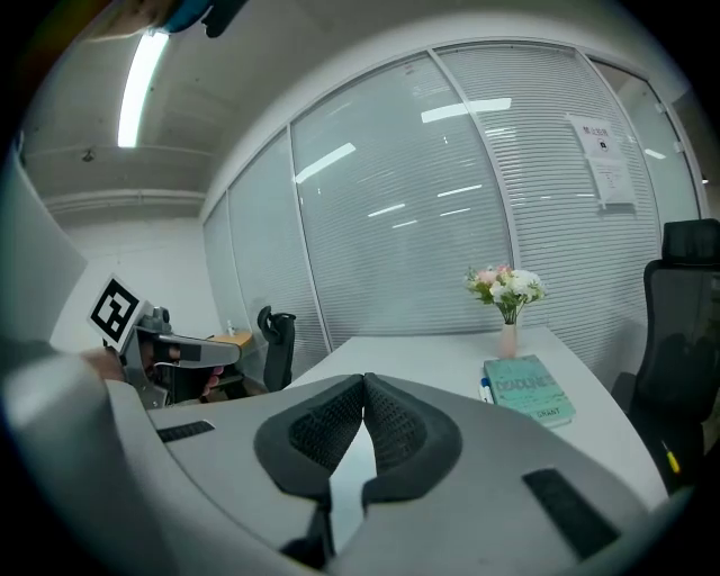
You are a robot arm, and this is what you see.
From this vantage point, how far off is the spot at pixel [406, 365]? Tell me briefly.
The z-distance from the camera to the spot at pixel [406, 365] is 24.4 inches.
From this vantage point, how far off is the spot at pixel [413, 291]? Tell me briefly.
The z-distance from the camera to the spot at pixel [413, 291] is 33.3 inches.
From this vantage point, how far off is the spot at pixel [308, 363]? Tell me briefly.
The z-distance from the camera to the spot at pixel [308, 363] is 52.2 inches.
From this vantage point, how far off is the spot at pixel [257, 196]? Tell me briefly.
The z-distance from the camera to the spot at pixel [257, 196] is 50.5 inches.
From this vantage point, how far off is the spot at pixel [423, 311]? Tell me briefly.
The z-distance from the camera to the spot at pixel [423, 311] is 33.0 inches.
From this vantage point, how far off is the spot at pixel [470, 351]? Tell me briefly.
The z-distance from the camera to the spot at pixel [470, 351] is 23.0 inches.
